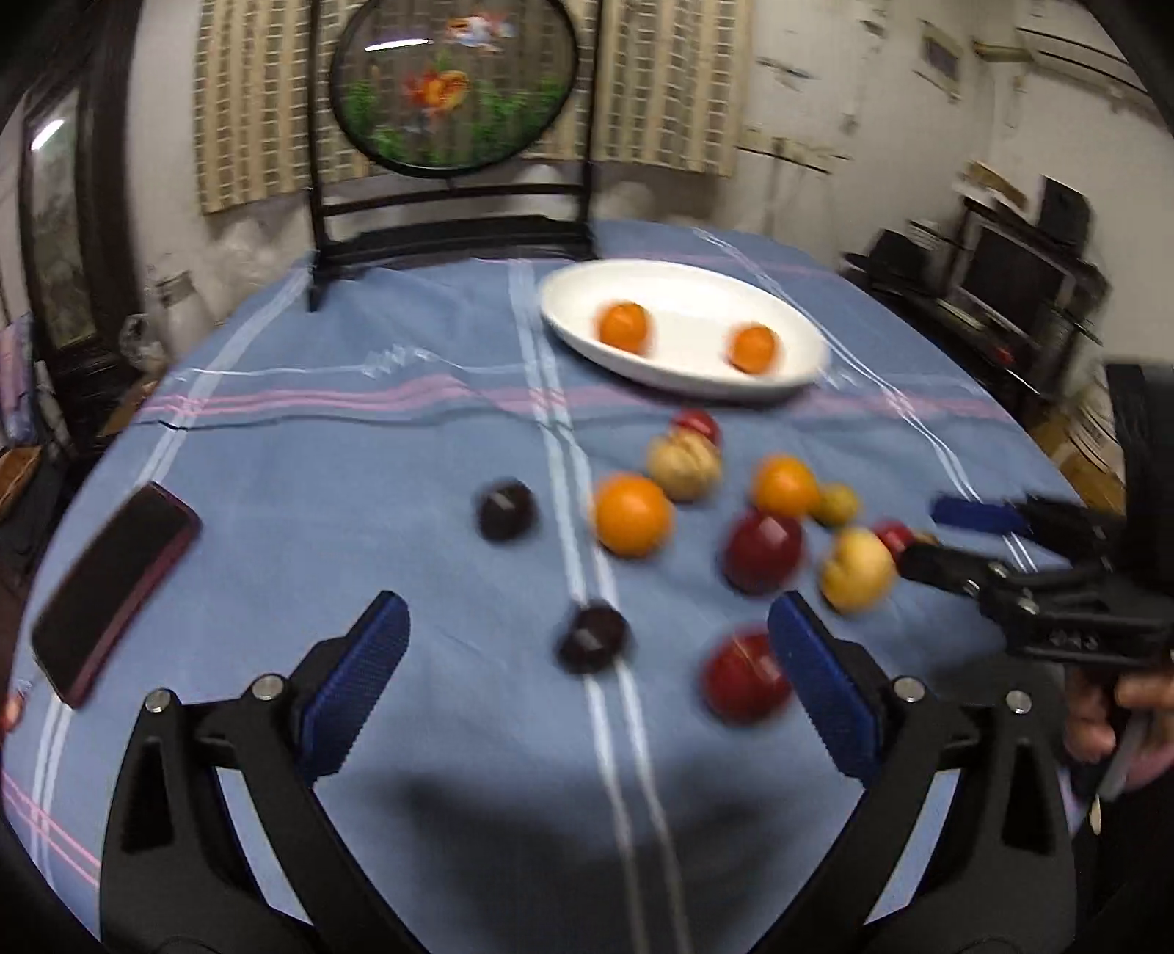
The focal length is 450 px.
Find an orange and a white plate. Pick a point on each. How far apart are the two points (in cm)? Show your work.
Orange: pixel (633, 511), depth ≈ 19.6 cm
White plate: pixel (695, 306), depth ≈ 43.5 cm
Difference across the image ≈ 20.5 cm
Depth difference = 43.5 - 19.6 = 23.9 cm
Distance = √(difference across the image² + depth difference²) = √(20.5² + 23.9²) = 31.5 cm
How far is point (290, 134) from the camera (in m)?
0.70
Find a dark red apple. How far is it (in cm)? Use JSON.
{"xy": [764, 551], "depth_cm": 18.3}
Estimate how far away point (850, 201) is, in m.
1.09
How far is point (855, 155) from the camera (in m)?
0.99
